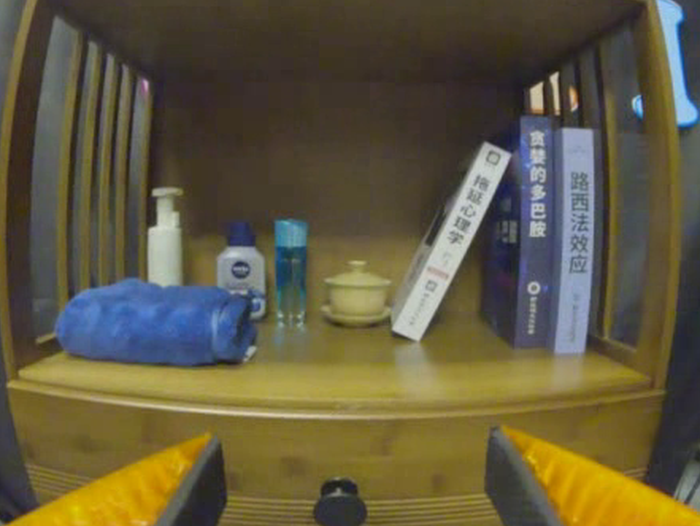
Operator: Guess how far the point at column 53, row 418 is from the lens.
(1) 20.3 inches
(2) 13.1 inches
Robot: 2
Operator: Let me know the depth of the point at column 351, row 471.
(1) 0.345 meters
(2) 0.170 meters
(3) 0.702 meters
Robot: 1
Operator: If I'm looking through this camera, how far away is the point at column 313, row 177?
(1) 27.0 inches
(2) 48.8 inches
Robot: 1
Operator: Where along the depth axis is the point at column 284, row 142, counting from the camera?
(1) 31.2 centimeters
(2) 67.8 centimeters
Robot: 2
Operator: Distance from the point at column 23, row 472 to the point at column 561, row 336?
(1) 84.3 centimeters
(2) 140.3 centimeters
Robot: 1
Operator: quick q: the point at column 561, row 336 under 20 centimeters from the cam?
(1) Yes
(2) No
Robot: 2
